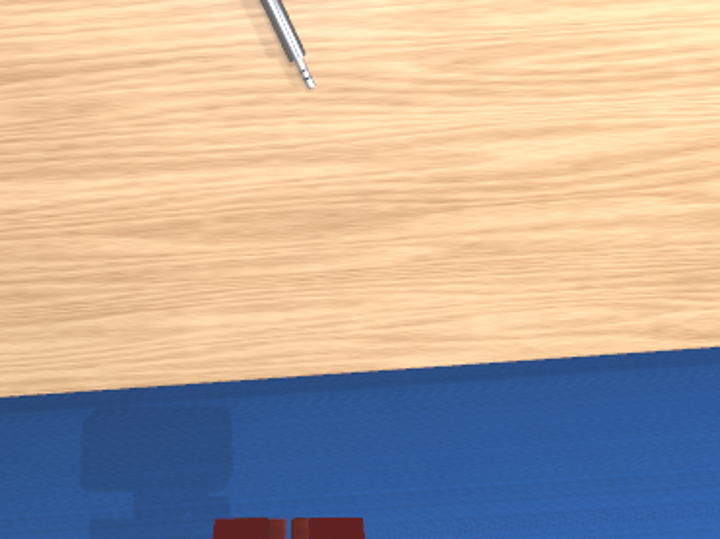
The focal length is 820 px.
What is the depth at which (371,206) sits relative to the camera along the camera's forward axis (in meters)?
0.38

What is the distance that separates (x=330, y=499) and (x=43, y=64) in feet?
1.85

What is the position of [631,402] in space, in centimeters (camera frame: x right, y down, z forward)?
(29.3, 14.4, 90.6)

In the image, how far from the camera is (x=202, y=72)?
338mm

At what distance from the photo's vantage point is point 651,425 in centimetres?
87.3

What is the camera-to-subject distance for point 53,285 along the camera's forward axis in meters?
0.38

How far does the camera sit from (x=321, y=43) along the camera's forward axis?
336mm

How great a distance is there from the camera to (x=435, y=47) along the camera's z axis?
341mm

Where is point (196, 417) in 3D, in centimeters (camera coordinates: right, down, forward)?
(-18.3, 16.6, 90.1)

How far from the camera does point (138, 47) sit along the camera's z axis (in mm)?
330

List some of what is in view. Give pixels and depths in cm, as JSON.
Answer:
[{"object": "plug", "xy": [282, 26], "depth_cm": 32.4}]

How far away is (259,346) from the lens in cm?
41.0
